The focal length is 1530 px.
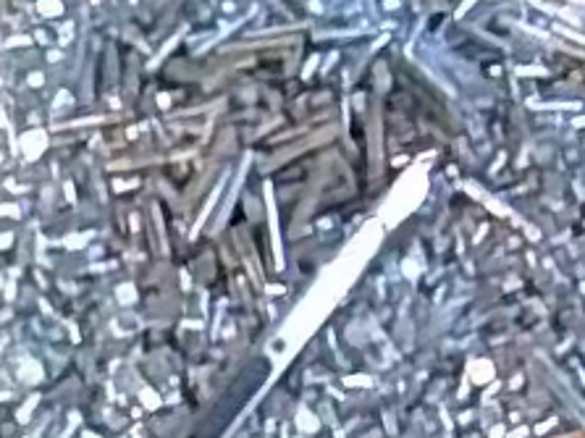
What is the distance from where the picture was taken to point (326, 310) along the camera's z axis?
1.338 feet

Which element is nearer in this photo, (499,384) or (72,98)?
(499,384)

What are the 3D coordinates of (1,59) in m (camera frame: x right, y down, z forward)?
(-0.090, -0.050, 0.486)

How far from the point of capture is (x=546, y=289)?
17.01 inches

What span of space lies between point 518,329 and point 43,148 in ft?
0.480

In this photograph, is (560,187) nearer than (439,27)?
Yes

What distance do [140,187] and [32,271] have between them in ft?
0.123

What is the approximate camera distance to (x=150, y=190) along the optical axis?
43.1 cm

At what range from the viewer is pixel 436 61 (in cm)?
47.6

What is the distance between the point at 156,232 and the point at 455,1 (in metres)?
0.154

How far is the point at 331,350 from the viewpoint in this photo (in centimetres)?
40.4

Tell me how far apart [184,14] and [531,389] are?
0.572 feet

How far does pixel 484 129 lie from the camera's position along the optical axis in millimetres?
459

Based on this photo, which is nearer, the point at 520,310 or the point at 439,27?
the point at 520,310

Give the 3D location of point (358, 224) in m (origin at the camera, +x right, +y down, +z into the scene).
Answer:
(0.018, 0.001, 0.426)

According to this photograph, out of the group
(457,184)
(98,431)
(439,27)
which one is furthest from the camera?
(439,27)

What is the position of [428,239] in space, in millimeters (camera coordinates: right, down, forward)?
(39, 6, 438)

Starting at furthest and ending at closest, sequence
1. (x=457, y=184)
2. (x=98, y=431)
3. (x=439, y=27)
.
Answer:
(x=439, y=27), (x=457, y=184), (x=98, y=431)

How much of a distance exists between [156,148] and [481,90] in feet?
0.337

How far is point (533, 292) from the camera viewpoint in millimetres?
431

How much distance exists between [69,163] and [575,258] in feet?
0.486

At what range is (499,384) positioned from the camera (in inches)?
16.12

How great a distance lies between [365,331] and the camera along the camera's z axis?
410 millimetres
